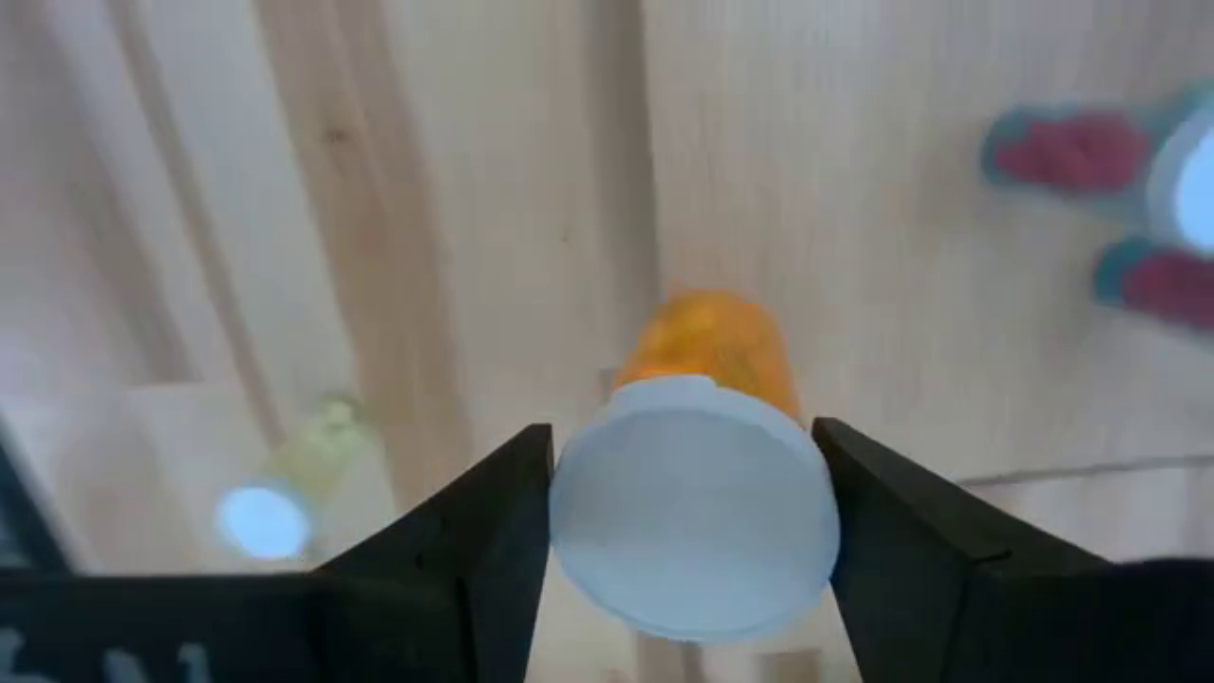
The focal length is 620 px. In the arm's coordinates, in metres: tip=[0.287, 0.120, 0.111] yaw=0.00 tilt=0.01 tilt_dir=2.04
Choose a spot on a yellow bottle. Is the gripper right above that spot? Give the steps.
Yellow bottle: pixel (287, 498)
Where the gripper would land: (678, 449)
Offset right in the image ~ -0.108 m
Offset up in the image ~ -0.050 m
Image right, in the arm's axes = (cos(yaw), sin(yaw)) = (cos(0.00), sin(0.00)) = (1.000, 0.000)
Image up, in the arm's axes = (-sin(yaw), cos(yaw)) = (0.000, 1.000)
Move = offset right * image right + offset up * image up = -0.108 * (1.000, 0.000) + (-0.050) * (0.000, 1.000) = (-0.108, -0.050) m
New position = tip + move = (0.287, 0.120) + (-0.108, -0.050) = (0.179, 0.070) m
Length of the move = sqrt((-0.108)**2 + (-0.050)**2) = 0.119 m
Lined up (within 0.02 m)? 0.119 >= 0.02, so no
